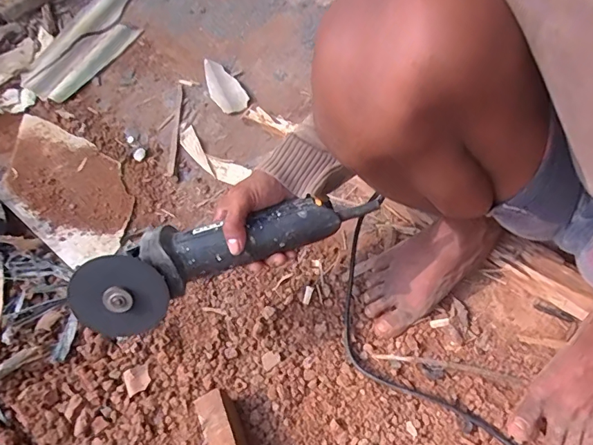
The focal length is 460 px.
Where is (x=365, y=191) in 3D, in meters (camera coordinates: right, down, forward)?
(0.110, -0.049, 0.726)

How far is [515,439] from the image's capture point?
1.716ft

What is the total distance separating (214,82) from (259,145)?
0.17 meters

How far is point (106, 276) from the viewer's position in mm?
454

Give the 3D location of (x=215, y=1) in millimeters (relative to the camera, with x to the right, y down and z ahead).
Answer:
(-182, -495, 1019)

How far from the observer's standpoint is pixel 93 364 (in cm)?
61.9

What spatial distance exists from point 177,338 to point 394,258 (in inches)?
12.77

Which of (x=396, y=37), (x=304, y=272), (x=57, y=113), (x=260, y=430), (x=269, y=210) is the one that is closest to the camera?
(x=396, y=37)

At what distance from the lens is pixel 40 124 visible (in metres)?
0.89

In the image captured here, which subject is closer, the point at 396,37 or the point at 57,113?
the point at 396,37

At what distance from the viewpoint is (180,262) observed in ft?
1.57

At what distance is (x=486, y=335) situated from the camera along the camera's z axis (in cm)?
59.3

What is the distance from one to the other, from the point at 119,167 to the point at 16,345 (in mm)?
330

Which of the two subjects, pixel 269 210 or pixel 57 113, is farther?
pixel 57 113

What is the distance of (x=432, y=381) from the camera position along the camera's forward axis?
567 mm

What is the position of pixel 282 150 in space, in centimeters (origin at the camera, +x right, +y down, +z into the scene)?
(-1.6, -8.0, 50.9)

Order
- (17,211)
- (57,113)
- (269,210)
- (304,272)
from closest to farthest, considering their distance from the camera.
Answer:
1. (269,210)
2. (304,272)
3. (17,211)
4. (57,113)

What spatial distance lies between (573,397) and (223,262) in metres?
0.42

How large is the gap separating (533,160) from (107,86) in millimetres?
855

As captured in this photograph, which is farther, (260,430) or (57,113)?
(57,113)

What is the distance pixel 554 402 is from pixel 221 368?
15.73 inches

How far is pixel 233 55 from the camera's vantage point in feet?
3.02

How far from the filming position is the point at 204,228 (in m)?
0.50
